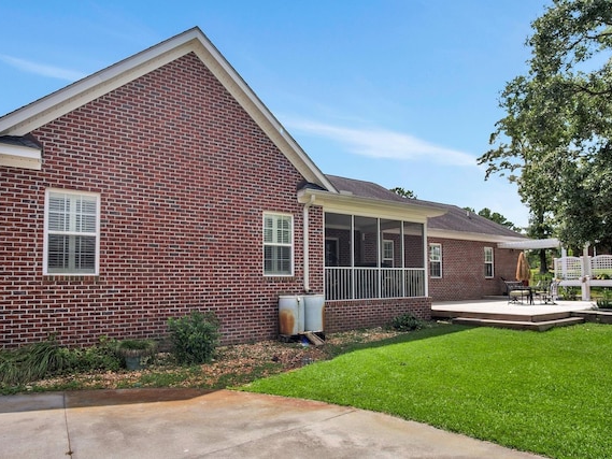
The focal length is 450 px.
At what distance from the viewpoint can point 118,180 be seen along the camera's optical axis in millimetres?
8832

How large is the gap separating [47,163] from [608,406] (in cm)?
926

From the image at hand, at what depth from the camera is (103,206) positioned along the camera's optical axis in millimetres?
8608

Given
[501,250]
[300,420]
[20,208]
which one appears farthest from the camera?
[501,250]

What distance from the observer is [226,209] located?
10.3 m

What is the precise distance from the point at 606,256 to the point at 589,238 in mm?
11695

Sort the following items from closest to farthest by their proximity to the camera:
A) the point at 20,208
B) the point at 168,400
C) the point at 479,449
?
the point at 479,449
the point at 168,400
the point at 20,208

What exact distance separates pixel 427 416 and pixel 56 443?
3.92m

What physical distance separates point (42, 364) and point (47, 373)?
0.17 meters

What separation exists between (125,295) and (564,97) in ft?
42.9

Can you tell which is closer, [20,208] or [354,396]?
[354,396]

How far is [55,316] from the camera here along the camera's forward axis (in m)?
7.92

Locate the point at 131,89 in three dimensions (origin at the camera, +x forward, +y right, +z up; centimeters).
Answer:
(921, -359, 288)

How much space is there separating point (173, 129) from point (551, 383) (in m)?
8.26

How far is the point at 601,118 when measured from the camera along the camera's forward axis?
45.6 feet

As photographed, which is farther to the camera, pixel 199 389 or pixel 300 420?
pixel 199 389

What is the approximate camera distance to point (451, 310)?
46.0 ft

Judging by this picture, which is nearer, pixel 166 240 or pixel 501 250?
pixel 166 240

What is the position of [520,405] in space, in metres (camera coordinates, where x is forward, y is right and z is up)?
(5.45, 2.55, -2.10)

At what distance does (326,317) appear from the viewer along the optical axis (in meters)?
11.9

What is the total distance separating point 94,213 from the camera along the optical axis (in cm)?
855

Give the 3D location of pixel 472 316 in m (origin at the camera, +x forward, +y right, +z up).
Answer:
(13.29, 4.86, -2.54)

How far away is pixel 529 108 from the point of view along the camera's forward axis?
47.7ft
